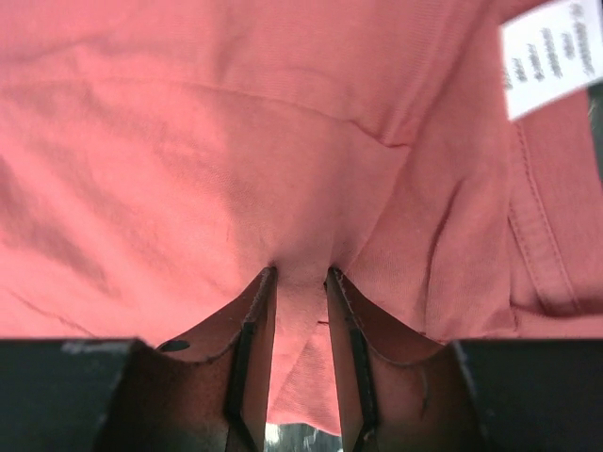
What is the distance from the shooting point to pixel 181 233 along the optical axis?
0.15 metres

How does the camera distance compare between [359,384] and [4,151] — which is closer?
[359,384]

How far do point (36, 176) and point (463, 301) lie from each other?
0.577 ft

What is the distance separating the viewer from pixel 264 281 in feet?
0.42

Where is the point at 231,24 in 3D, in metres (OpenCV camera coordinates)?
(-0.024, -0.066, 0.117)

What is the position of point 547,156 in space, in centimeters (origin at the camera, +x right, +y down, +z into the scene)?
(7.7, -2.3, 11.6)

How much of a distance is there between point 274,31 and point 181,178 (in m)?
0.06

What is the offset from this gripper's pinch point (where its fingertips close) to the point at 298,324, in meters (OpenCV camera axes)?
(-0.001, 0.021, 0.010)

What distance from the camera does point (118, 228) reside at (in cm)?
15.1

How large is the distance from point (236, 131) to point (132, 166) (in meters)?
0.04

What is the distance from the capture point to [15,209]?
0.16m

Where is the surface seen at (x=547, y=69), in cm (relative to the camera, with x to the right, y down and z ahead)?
(7.1, -4.7, 10.7)

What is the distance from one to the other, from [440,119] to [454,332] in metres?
0.08

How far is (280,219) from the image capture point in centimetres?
14.0

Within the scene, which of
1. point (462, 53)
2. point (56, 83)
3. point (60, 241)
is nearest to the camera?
point (462, 53)

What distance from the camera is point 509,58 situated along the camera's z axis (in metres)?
0.11

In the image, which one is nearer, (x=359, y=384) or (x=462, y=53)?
(x=359, y=384)

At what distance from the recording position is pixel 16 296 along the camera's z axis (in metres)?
0.18

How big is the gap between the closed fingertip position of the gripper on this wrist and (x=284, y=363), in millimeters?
46

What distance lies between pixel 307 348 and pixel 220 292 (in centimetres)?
4.6

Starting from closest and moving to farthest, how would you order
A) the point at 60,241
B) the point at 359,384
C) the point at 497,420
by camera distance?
the point at 497,420, the point at 359,384, the point at 60,241

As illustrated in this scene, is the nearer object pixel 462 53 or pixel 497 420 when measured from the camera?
pixel 497 420

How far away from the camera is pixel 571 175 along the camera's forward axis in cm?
11.7

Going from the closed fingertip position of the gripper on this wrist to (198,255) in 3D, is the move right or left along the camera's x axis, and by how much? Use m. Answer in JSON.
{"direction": "left", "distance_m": 0.042}

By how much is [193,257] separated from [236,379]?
0.09 m

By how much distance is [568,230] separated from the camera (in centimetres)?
12.3

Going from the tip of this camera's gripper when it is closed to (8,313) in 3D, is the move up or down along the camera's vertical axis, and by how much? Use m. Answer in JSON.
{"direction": "down", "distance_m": 0.023}
